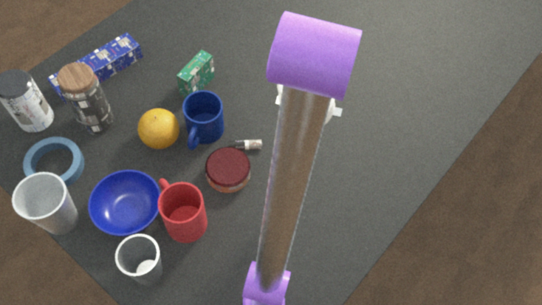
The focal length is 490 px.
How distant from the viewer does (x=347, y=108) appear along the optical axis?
3.402ft

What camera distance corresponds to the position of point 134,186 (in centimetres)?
91.6

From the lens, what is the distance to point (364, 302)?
68.19 inches

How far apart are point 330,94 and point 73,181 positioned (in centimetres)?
70.8

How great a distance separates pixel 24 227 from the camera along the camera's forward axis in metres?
1.810

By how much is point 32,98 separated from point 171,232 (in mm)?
355

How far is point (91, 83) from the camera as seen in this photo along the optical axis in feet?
2.827

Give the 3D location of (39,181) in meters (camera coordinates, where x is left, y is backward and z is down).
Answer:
(0.386, -0.826, 0.048)

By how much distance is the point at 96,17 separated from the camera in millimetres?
2308

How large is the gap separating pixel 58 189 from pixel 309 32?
660 mm

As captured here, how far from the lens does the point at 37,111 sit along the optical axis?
928 millimetres

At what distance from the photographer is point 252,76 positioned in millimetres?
1065

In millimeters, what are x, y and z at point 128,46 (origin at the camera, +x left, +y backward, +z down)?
(298, -1036, -221)

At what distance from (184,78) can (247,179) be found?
0.770 feet

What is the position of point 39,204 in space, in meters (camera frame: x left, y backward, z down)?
(0.402, -0.860, 0.090)

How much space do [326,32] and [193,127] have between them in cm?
60.4

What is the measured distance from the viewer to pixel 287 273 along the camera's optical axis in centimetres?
69.2

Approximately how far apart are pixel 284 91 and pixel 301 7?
842 millimetres
